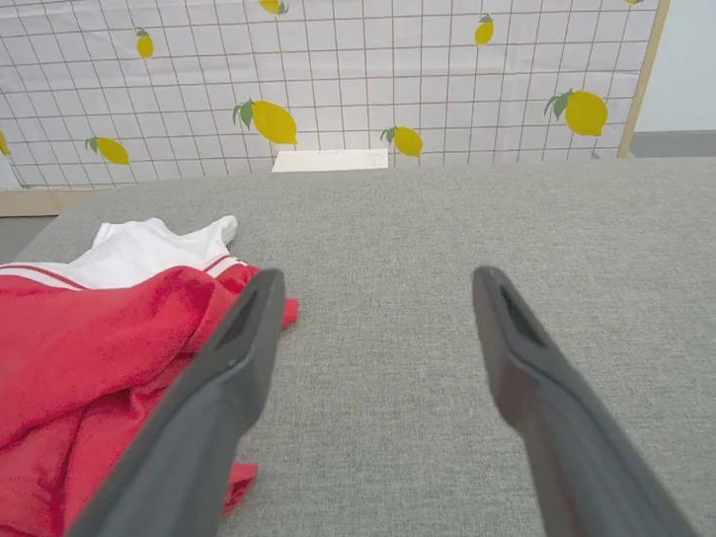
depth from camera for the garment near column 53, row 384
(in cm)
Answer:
19.3
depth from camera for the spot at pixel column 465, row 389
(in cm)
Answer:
23.7
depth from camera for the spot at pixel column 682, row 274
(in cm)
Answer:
28.9
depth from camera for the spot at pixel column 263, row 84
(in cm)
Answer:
86.4
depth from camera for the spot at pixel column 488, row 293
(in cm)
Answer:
9.8
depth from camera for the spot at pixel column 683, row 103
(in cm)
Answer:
104.7
